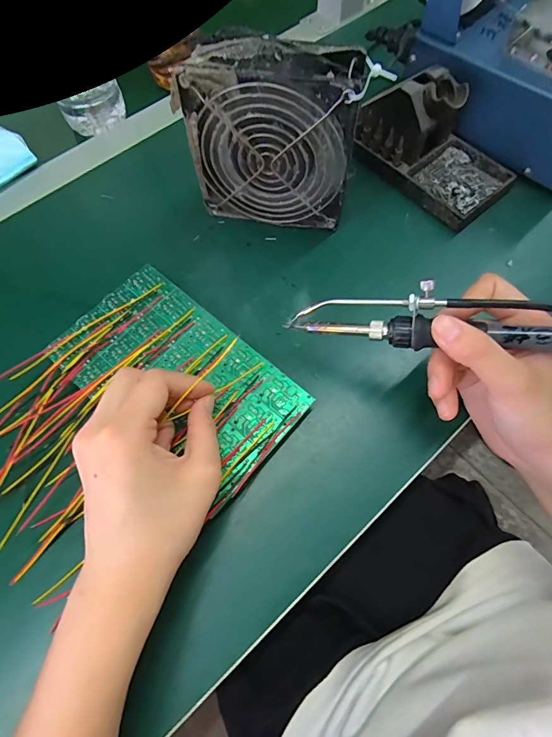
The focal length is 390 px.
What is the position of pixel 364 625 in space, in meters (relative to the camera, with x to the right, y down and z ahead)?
(0.076, 0.220, 0.334)

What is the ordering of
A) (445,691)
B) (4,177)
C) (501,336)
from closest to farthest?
(501,336), (445,691), (4,177)

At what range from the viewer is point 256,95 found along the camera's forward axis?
246 mm

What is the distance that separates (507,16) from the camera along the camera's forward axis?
340 mm

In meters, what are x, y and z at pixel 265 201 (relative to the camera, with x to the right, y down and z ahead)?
(-0.009, -0.139, 0.324)

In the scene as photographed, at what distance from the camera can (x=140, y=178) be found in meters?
0.401

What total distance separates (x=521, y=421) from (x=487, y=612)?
206 mm

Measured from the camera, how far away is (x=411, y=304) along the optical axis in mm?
226

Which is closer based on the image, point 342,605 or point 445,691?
point 445,691

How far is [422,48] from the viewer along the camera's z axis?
0.343 meters

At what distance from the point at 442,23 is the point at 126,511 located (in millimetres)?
431

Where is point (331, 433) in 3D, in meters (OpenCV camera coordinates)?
(0.038, 0.045, 0.271)

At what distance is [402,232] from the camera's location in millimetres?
340

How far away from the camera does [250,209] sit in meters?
0.336

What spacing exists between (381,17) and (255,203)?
1.054 ft

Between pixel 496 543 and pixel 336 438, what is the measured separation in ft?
0.647

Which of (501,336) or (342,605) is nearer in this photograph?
(501,336)

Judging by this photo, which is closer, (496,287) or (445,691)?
(496,287)

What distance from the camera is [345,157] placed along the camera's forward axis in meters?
0.273

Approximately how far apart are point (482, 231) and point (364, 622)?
0.352m

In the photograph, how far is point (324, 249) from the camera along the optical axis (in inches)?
13.07

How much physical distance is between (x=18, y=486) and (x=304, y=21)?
1.897 feet

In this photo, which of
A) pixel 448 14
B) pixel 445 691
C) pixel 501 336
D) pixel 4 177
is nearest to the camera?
pixel 501 336
